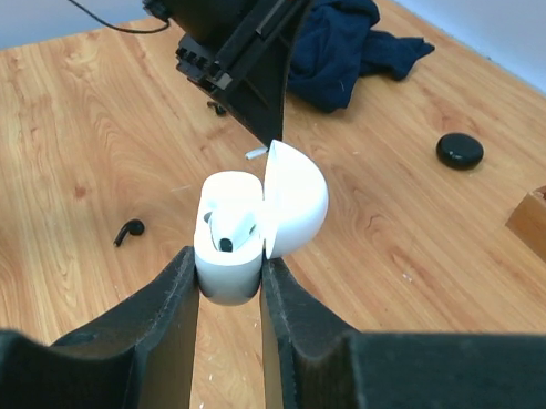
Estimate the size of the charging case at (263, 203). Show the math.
Physical size ≈ 4.7 cm
Edge pixels: (197, 269), (310, 159)
Size in the image = √((310 − 197)² + (269 − 159)²) = 158 px
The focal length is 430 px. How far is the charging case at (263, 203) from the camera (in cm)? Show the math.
Depth = focal length × physical size ÷ size in the image = 430 × 4.7 ÷ 158 = 12.8 cm
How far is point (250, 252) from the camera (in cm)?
12.2
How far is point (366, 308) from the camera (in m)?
0.362
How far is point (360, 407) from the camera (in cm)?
3.5
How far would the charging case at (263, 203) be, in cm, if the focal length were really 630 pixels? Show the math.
Depth = focal length × physical size ÷ size in the image = 630 × 4.7 ÷ 158 = 18.7 cm
